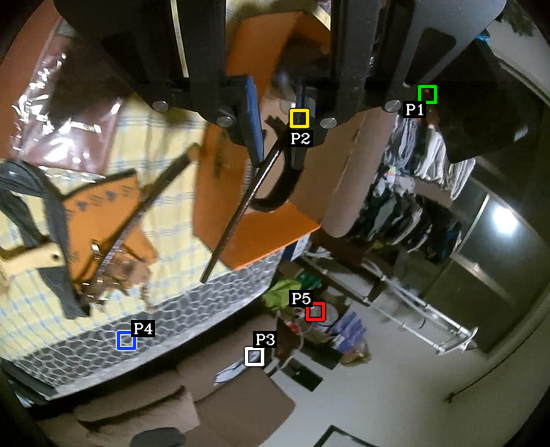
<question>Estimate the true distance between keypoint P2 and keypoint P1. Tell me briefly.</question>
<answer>About 15.4 cm apart.</answer>
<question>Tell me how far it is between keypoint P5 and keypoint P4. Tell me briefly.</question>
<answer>152.3 cm or so.</answer>
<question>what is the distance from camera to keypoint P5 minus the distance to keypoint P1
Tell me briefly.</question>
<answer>144.9 cm more distance.</answer>
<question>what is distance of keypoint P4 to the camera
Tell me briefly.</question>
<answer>Around 26.9 cm.</answer>
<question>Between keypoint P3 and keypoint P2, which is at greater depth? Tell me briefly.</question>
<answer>That would be keypoint P3.</answer>
